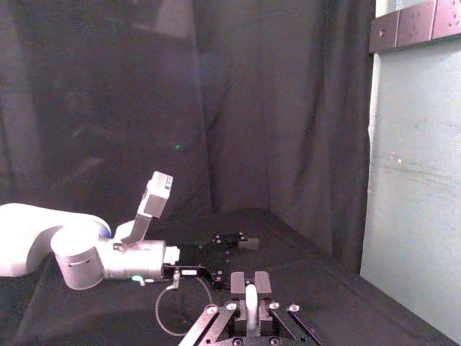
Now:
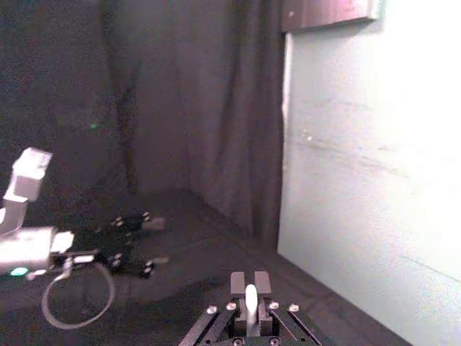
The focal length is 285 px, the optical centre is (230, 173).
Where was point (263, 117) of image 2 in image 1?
[347, 138]
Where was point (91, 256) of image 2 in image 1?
[195, 271]
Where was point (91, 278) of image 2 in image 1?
[189, 291]
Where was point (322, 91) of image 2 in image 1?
[415, 111]
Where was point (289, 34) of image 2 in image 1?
[377, 55]
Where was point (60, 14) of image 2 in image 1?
[165, 52]
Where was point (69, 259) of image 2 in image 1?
[177, 271]
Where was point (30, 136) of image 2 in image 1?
[134, 157]
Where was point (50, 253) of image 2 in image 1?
[163, 264]
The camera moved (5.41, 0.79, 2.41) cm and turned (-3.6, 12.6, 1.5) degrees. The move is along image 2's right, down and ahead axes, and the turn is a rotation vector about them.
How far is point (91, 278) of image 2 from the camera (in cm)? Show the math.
In image 1: (189, 291)
Lens distortion: small
With the camera's turn undone = (189, 291) rotated by (3.6, -12.6, -1.5) degrees = (127, 278)
Parallax in x = 127 - 91 = 36 px
Pixels from centre = 127 - 230 = -103 px
Depth = (focal length * move right - pixels from centre * move ahead) / parallax = (285 * 5.41 - (-103) * 2.41) / 36 = (1541.85 - (-248.23)) / 36 = 1790.08 / 36 = 49.7 cm
